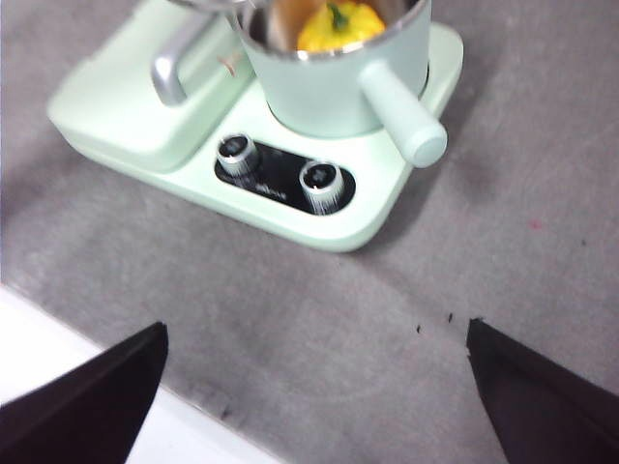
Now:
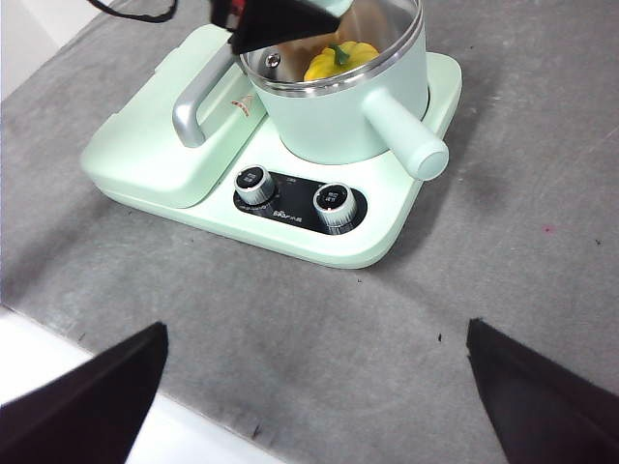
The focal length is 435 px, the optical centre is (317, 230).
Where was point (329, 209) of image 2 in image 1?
[315, 187]
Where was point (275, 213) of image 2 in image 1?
[257, 186]
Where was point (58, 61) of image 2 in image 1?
out of view
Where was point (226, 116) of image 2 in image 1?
[210, 75]
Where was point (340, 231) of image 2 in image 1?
[326, 212]
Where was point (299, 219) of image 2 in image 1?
[283, 196]
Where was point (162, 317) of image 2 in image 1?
[131, 286]
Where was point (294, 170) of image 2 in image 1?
[281, 142]
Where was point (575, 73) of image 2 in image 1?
[579, 62]
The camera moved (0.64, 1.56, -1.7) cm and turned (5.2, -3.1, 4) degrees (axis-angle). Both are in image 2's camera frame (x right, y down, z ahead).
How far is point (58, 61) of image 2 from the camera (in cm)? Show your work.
In image 1: out of view, so can't triangulate
Depth by eye ≈ 82.5 cm
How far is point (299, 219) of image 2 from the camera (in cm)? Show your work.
In image 1: (283, 196)
Lens distortion: small
With the camera's turn undone = (283, 196) rotated by (-5.2, 3.1, -4) degrees = (306, 237)
Disparity in y = 237 - 219 = 18 px
Pixels from centre = 237 - 230 = 7 px
Depth = (focal length * move down - pixels from centre * move ahead) / disparity = (435 * 1.56 - 7 * (-1.7)) / 18 = (678.6 - (-11.9)) / 18 = 690.5 / 18 = 38.4 cm
